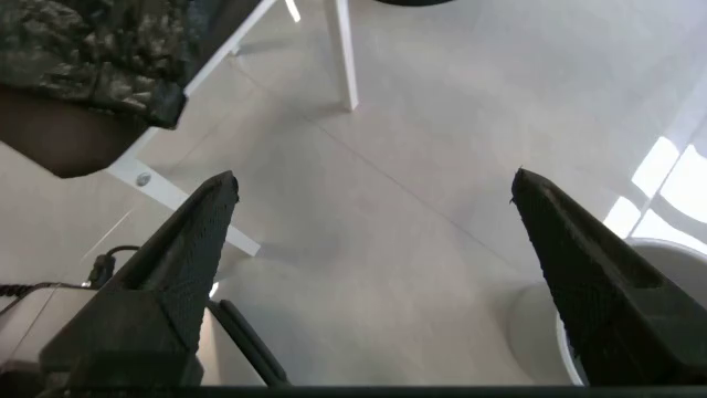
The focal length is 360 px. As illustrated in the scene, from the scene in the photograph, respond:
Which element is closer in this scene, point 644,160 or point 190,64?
point 190,64

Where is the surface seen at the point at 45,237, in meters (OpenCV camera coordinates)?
(-0.730, 0.089, 0.841)

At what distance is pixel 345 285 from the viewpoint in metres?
0.710

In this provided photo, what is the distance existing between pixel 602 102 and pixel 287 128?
732 millimetres

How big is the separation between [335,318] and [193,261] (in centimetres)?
62.0

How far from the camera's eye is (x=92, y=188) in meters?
0.878

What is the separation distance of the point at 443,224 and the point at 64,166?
0.623 m

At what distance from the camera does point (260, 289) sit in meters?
0.723

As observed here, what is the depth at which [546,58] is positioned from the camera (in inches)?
34.21

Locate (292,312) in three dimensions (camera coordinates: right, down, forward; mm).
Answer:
(-116, 221, 701)

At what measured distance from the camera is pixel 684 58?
2.789ft

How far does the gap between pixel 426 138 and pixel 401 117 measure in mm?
80

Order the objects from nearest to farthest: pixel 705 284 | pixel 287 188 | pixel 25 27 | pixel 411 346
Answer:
pixel 25 27 → pixel 705 284 → pixel 411 346 → pixel 287 188

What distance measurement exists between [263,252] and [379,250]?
24.2 cm

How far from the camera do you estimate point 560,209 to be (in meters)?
0.120

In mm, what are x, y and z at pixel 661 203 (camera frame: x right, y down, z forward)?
(627, 9, 713)

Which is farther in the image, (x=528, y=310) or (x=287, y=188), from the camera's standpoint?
(x=287, y=188)

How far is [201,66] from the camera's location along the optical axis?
28.7 cm

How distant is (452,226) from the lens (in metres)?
0.734

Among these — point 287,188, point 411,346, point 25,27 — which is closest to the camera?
point 25,27

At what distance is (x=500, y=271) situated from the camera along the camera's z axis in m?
0.692

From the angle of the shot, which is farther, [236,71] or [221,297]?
[236,71]

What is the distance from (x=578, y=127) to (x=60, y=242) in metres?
1.225
